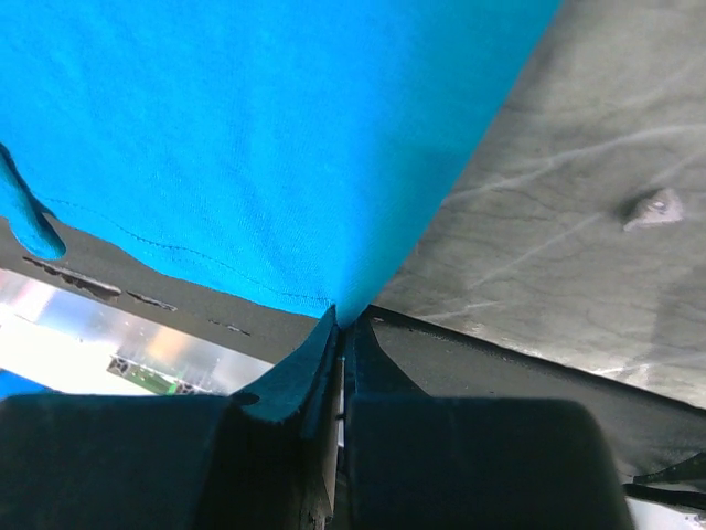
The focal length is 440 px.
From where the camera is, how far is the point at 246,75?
2.83 inches

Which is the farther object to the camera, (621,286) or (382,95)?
(621,286)

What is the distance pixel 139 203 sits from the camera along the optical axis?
0.414ft

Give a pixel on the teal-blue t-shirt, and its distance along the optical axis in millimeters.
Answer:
[276,133], 81 millimeters

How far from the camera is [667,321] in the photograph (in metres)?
0.09

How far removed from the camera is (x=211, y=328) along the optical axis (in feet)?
0.76

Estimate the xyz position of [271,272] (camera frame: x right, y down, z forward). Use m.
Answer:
(-0.027, 0.003, 0.132)

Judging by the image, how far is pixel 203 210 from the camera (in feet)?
0.38

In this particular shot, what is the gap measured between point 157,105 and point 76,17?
18 millimetres

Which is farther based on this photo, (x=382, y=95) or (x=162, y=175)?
(x=162, y=175)

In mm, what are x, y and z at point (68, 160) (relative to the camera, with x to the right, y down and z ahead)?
(-81, -28, 119)

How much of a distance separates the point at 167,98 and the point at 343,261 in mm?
53

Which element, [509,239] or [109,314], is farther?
[109,314]

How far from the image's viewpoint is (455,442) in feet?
0.10

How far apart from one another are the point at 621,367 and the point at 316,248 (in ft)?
0.29

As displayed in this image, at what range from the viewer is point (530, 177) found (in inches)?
2.78

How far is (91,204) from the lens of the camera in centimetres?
13.9

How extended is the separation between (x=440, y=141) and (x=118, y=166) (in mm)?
88
